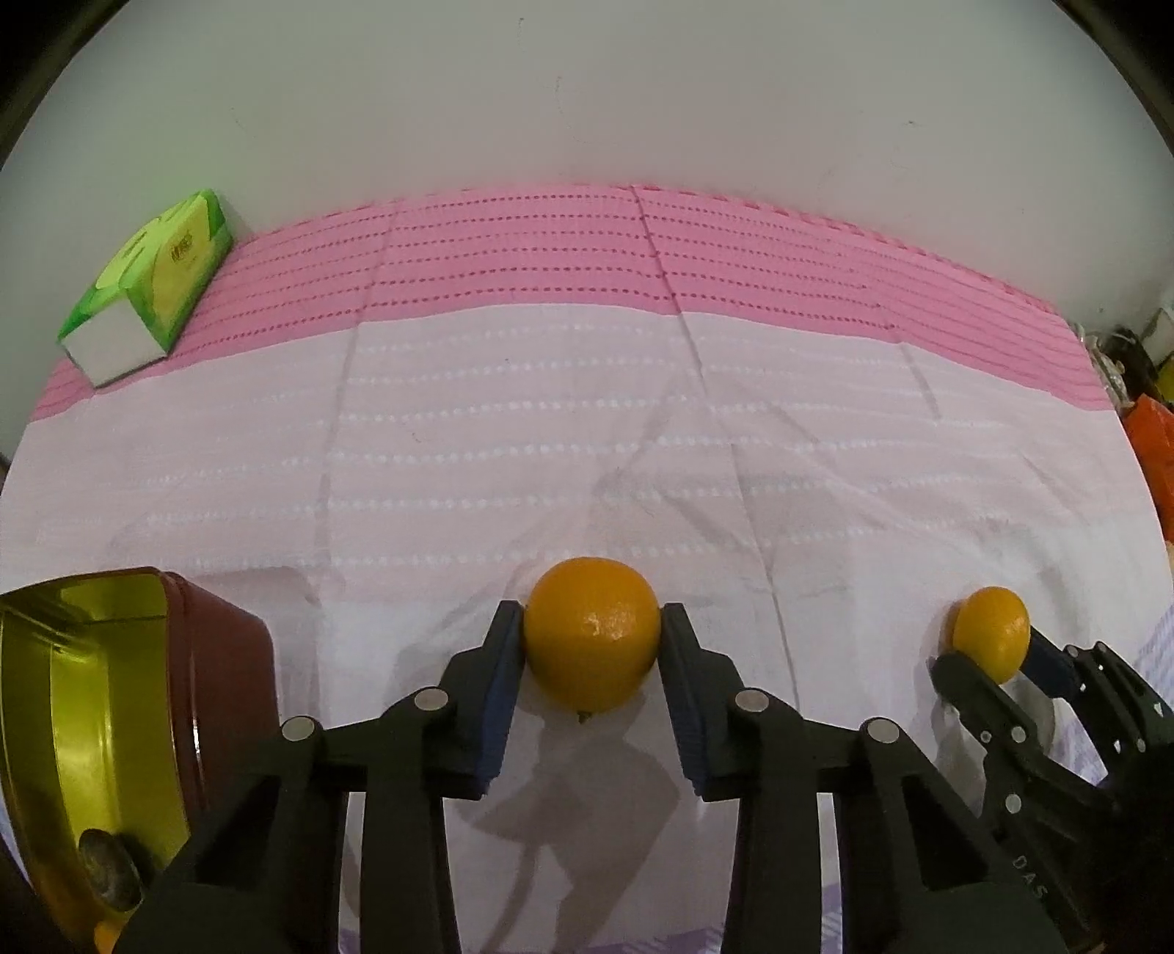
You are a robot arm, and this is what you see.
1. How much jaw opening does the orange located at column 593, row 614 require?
About 1.3 inches.
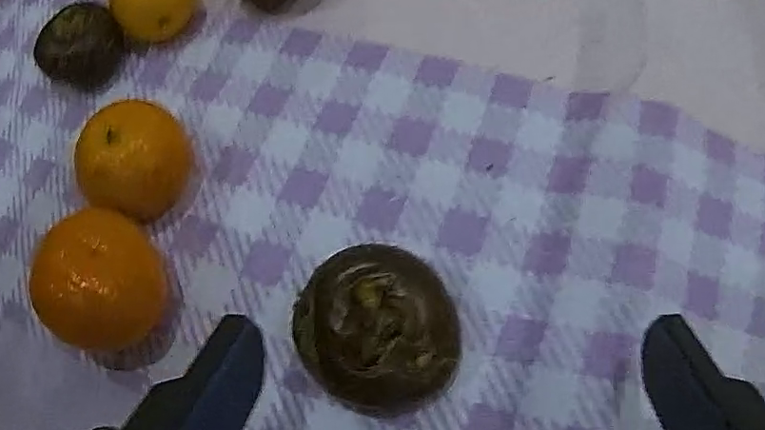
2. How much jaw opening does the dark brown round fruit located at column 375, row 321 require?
About 1.5 inches.
